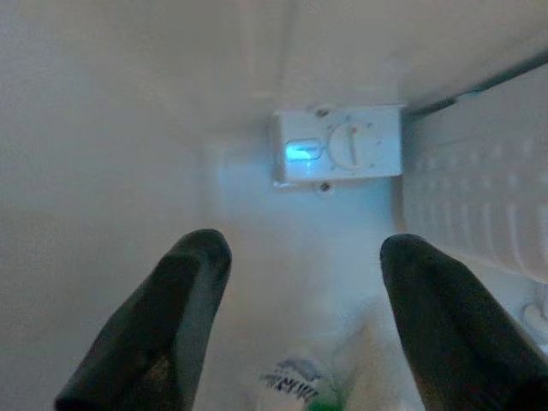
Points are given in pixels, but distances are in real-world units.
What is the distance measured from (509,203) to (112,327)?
0.171 m

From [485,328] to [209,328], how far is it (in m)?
0.056

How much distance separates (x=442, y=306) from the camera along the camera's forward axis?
0.222 feet

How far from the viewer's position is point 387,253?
0.096 metres

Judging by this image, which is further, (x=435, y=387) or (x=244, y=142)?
(x=244, y=142)

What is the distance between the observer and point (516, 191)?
156mm

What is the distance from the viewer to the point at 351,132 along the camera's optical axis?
0.230m

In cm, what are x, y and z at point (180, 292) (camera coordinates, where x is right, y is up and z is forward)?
(-1.9, -1.7, 6.8)

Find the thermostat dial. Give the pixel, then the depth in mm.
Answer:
(338, 147), 232 mm

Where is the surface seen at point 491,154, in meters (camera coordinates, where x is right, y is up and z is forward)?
(0.106, 0.025, 0.172)

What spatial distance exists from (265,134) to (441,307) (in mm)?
228

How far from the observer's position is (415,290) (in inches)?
3.06

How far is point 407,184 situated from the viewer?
0.870 ft

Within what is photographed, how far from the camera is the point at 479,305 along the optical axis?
6.4 centimetres

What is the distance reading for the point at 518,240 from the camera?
15.6cm

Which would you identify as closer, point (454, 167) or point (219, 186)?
point (454, 167)

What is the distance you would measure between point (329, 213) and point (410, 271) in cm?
19.7

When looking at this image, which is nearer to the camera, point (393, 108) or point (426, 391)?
point (426, 391)
